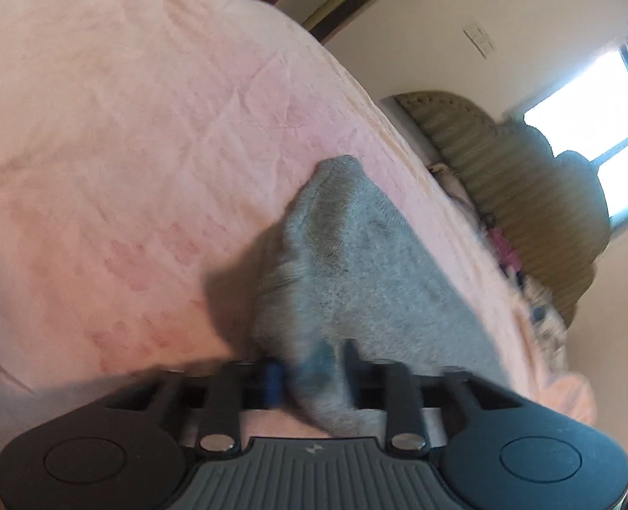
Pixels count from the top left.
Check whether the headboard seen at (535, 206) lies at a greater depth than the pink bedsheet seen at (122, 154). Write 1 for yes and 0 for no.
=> 1
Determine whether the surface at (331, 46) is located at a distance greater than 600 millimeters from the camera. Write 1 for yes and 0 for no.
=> 1
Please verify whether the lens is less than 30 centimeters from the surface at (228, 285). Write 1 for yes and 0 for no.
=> 1
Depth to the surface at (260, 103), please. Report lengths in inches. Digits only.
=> 10.3
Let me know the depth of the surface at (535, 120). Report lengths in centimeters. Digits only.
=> 123.2
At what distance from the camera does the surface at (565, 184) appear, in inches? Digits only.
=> 51.2
